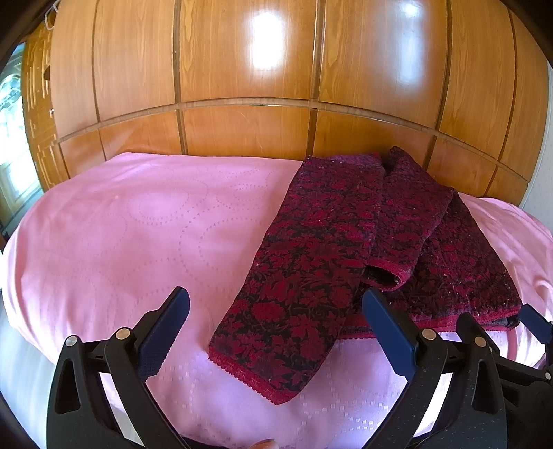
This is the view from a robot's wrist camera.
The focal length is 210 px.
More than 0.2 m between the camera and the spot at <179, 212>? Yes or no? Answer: yes
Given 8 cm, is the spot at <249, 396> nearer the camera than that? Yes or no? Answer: no
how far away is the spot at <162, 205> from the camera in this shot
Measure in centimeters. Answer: 33.4
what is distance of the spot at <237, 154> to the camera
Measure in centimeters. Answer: 59.8
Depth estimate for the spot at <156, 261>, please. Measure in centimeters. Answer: 24.1
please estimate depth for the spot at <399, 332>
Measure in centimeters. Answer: 6.9
